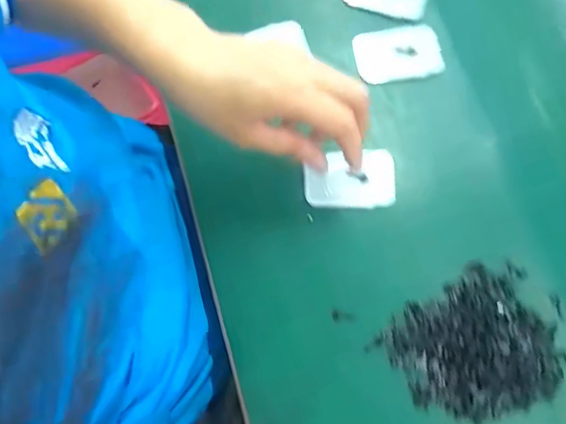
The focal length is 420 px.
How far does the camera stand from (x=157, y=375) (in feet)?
1.025

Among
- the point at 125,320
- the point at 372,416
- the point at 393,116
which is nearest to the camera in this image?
the point at 125,320

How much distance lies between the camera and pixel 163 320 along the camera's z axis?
0.315 metres

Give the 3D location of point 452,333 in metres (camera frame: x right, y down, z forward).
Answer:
(0.121, 0.086, 0.298)

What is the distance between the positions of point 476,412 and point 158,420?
0.766 ft

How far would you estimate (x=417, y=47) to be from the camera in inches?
14.04

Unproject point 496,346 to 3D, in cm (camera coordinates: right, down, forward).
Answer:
(15.0, 9.4, 29.3)

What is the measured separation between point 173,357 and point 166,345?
0.046ft

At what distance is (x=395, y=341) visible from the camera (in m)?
0.310

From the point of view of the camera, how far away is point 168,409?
1.077 ft

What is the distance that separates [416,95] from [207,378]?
301mm

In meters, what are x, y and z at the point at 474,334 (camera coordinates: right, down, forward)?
(0.136, 0.087, 0.297)

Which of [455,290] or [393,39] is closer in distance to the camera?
[455,290]

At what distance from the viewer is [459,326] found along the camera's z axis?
30.1cm

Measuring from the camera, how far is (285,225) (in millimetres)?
338

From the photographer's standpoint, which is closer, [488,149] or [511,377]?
[511,377]

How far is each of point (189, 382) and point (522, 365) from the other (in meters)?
0.250

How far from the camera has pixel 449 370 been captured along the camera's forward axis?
297 mm

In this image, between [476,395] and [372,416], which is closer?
[476,395]

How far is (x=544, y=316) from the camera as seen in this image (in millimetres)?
305

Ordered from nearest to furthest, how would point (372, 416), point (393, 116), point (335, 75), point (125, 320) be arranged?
point (335, 75)
point (125, 320)
point (393, 116)
point (372, 416)

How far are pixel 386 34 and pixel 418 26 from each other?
2.9cm

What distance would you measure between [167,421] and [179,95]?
0.249 m
